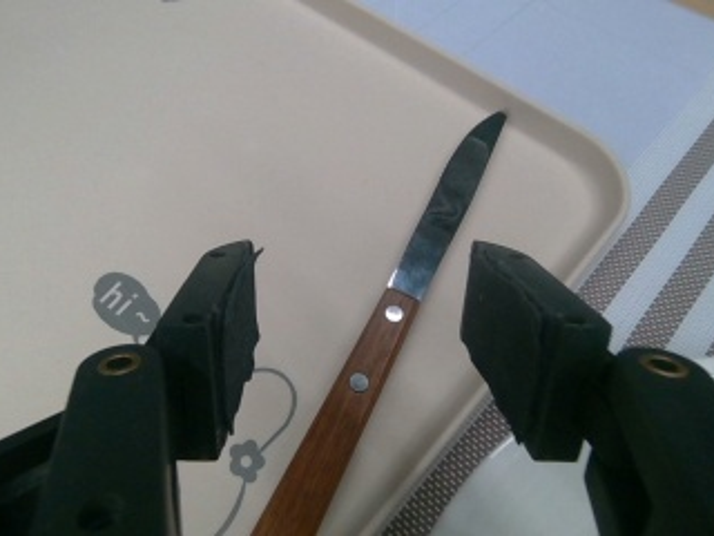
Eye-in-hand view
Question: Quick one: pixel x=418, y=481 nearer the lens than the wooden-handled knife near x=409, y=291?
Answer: Yes.

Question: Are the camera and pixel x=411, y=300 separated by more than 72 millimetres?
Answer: Yes.

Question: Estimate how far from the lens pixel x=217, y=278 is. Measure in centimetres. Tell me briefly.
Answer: Looking through the camera, pixel x=217, y=278 is about 8 centimetres away.

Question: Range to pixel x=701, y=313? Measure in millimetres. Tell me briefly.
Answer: The camera sees pixel x=701, y=313 at a depth of 185 millimetres.

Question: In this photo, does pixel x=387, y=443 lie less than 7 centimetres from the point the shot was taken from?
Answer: No.

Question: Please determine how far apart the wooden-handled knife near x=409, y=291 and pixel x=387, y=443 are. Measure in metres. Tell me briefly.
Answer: The vector from the wooden-handled knife near x=409, y=291 to pixel x=387, y=443 has a length of 0.05 metres.

